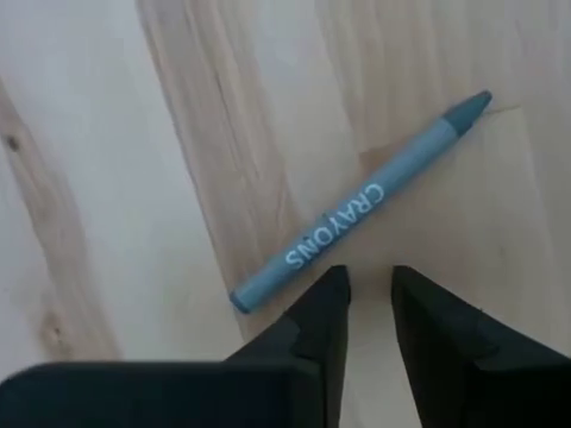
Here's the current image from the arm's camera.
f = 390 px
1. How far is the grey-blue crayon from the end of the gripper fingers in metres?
0.027 m
